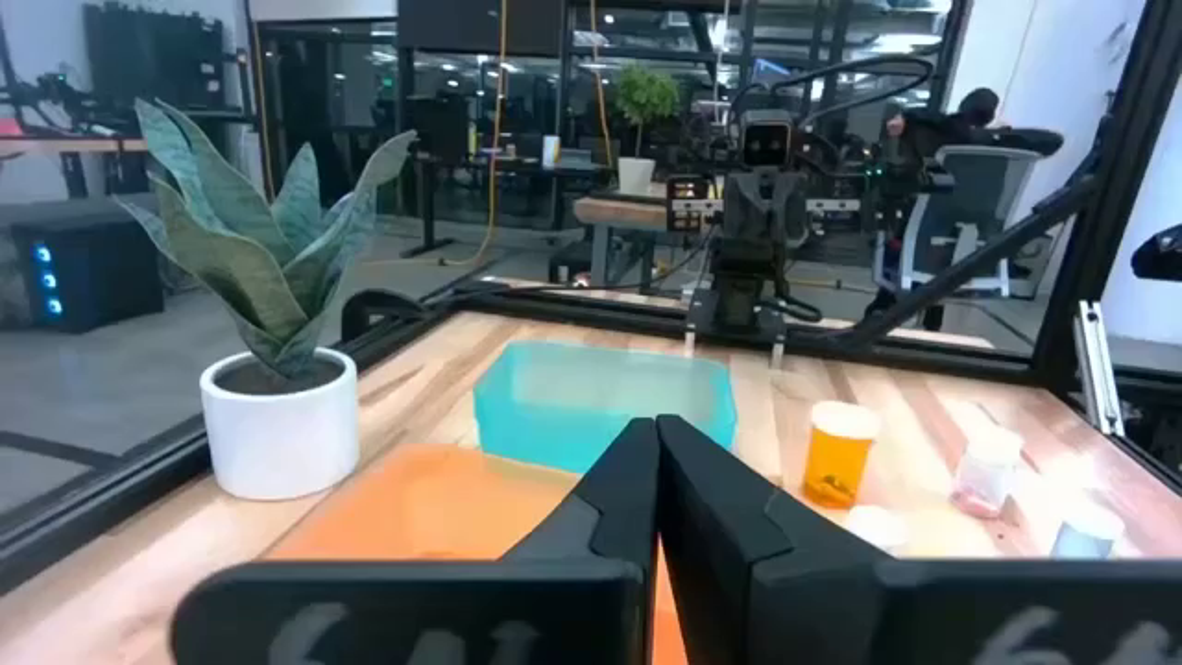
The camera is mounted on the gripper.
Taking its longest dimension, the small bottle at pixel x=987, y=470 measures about 7 cm.
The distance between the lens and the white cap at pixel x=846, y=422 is 42 cm.
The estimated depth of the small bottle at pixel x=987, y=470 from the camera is 42 cm.
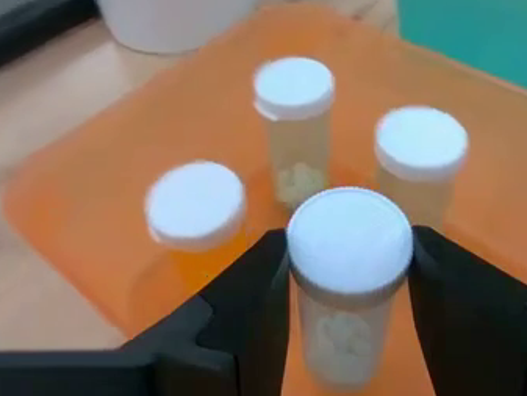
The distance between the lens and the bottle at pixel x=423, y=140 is 15 cm.
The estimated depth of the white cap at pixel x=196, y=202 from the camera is 14 cm.
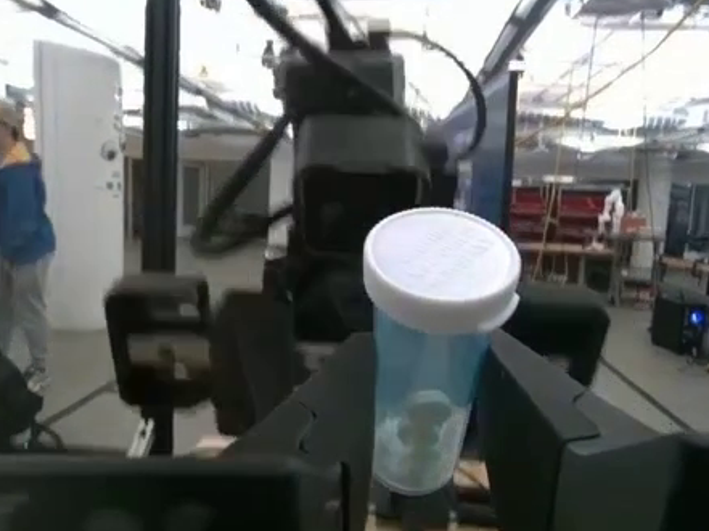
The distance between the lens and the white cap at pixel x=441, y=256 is 9 cm.
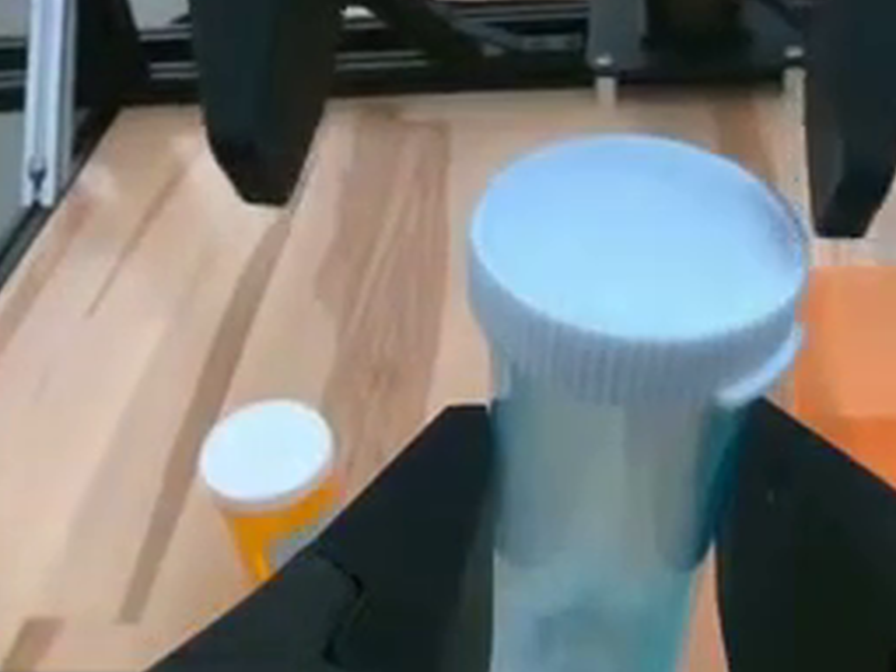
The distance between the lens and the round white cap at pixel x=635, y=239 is 9 cm.
